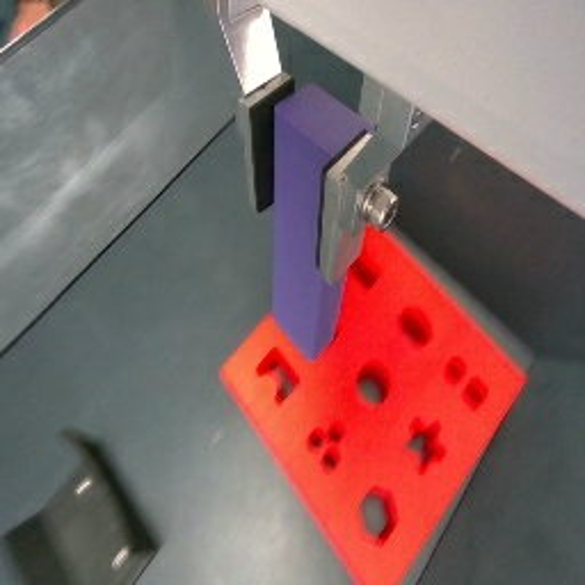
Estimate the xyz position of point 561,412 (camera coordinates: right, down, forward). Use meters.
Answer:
(0.286, 0.094, 0.367)

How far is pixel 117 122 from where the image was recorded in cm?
50.0

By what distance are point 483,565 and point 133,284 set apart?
0.470 metres

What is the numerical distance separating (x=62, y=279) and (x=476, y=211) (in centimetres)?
53.1

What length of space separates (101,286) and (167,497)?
0.236m

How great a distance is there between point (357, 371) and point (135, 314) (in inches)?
11.63

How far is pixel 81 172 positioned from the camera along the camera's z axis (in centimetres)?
48.4

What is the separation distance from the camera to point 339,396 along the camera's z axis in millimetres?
373

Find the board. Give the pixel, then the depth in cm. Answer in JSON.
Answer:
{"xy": [385, 407], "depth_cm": 36.6}

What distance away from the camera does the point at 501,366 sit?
14.61 inches

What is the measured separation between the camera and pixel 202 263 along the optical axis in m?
0.494

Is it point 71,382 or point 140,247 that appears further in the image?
point 140,247

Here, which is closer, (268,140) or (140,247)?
(268,140)

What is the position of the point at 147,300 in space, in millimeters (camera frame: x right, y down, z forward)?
(-187, 8, 481)

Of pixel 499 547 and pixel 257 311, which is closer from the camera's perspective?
pixel 499 547

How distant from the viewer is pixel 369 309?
402mm

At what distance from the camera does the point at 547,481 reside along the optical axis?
33.7 centimetres

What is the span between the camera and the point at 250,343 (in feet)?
1.307
